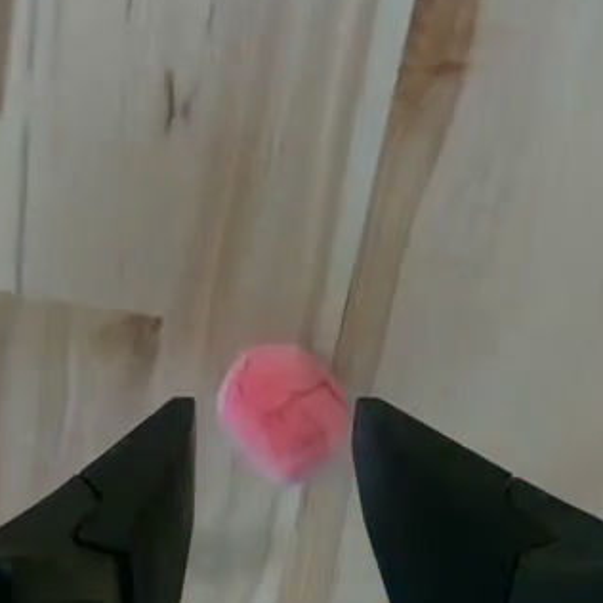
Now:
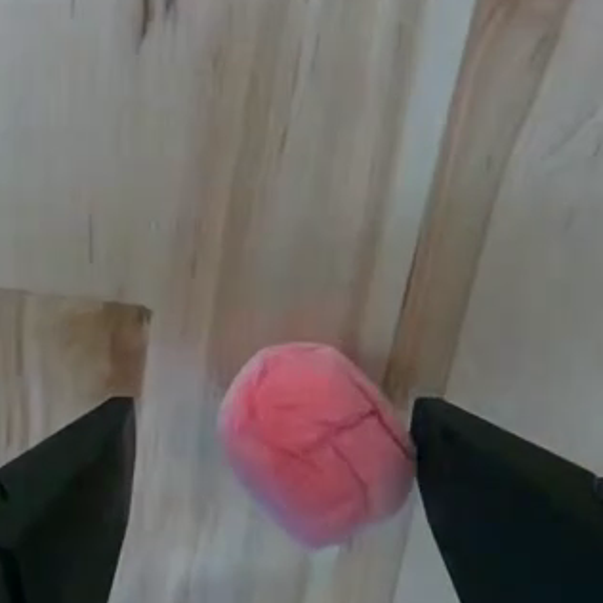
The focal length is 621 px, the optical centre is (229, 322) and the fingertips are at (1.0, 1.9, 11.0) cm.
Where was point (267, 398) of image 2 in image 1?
[251, 384]
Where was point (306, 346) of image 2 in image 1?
[277, 346]
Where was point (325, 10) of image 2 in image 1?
[289, 120]
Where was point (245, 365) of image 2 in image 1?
[235, 362]
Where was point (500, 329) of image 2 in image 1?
[413, 336]
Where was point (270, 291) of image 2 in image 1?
[249, 306]
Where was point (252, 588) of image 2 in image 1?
[232, 538]
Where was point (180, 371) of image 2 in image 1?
[183, 364]
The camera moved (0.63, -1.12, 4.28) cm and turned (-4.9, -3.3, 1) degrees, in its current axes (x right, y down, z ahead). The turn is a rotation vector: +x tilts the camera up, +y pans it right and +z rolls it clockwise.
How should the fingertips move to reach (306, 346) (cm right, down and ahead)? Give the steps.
In image 1: (277, 346)
Lens distortion: small
Corrected for the turn = (277, 346) rotated by (4.9, 3.3, -1) degrees = (313, 292)
Shift in y = 292 - 346 = -54 px
Pixels from centre = 292 - 322 = -30 px
Depth = (focal length · move down - pixels from centre · move ahead) / shift = (621 · (-1.12) - (-30) · 4.28) / (-54) = (-695.52 - (-128.4)) / (-54) = -567.12 / (-54) = 10.5 cm
Right of the camera = (x - centre x) · depth / focal length = (306 - 229) · 10.5 / 621 = 1.3 cm
Down from the camera = (y - centre y) · depth / focal length = (346 - 322) · 10.5 / 621 = 0.4 cm
Offset = (right, down, depth) - fingertips = (1.3, 0.4, 10.5) - (1.0, 1.9, 11.0) = (0.3, -1.5, -0.5) cm
Between the fingers? maybe
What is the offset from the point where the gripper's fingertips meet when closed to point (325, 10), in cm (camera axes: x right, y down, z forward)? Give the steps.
In image 1: (289, 120)
Lens distortion: small
Corrected for the turn = (289, 120) rotated by (4.9, 3.3, -1) degrees = (324, 56)
Shift in y = 56 - 10 = 46 px
Pixels from centre = 56 - 322 = -266 px
Depth = (focal length · move down - pixels from centre · move ahead) / shift = (621 · (-1.12) - (-266) · 4.28) / 46 = (-695.52 - (-1138.48)) / 46 = 442.96 / 46 = 9.6 cm
Right of the camera = (x - centre x) · depth / focal length = (325 - 229) · 9.6 / 621 = 1.5 cm
Down from the camera = (y - centre y) · depth / focal length = (10 - 322) · 9.6 / 621 = -4.8 cm
Offset = (right, down, depth) - fingertips = (1.5, -4.8, 9.6) - (1.0, 1.9, 11.0) = (0.5, -6.7, -1.4) cm
Between the fingers? no
